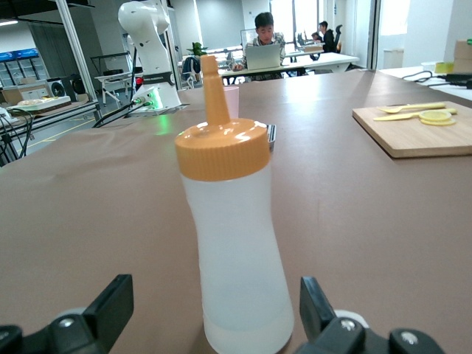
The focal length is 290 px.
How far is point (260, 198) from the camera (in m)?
0.153
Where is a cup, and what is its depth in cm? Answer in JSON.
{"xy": [231, 91], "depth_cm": 60.7}
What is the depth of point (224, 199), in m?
0.150
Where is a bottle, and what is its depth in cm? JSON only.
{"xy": [223, 155], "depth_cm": 13.9}
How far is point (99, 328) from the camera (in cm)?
11.4
